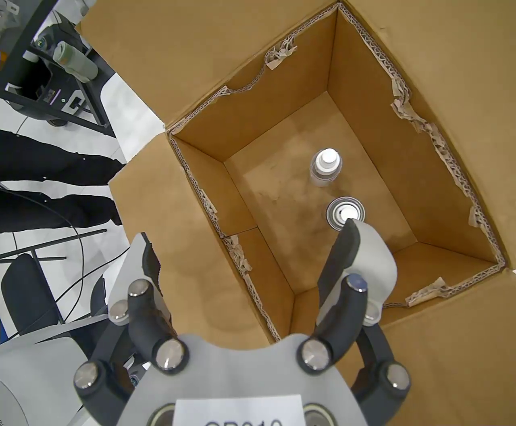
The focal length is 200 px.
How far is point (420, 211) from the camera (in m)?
0.24
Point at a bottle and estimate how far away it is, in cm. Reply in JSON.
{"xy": [327, 163], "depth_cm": 21.4}
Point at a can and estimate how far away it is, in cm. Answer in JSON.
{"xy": [341, 209], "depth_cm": 23.6}
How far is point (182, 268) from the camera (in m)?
0.24
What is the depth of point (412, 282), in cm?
20.6
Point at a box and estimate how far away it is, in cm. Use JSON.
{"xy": [250, 89], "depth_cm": 24.3}
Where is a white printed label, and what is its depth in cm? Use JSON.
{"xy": [267, 410], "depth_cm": 4.8}
